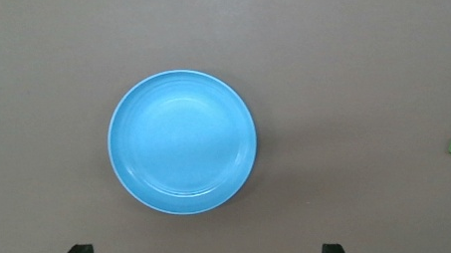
**Determine the physical width of the blue plate @ [182, 132].**
19.7 centimetres.

